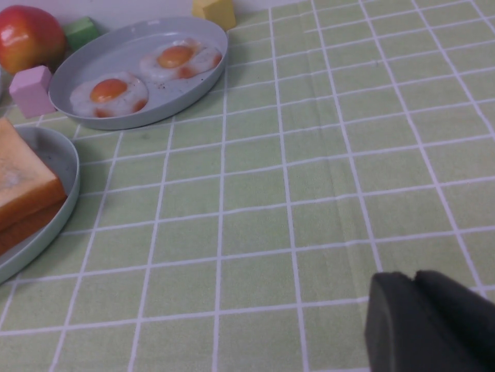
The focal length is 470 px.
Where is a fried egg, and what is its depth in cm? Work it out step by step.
Location: (110, 96)
Endpoints: (70, 100), (147, 90)
Span in pixels = √((147 − 70)² + (100 − 90)²) = 78 px
True span ≈ 8.2 cm
Depth = focal length × true span ÷ span in pixels = 470 × 8.2 ÷ 78 = 49.4 cm
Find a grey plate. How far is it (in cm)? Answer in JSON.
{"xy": [113, 53], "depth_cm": 54.0}
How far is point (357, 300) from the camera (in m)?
0.261
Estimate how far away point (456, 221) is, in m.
0.283
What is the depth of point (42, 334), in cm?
29.4
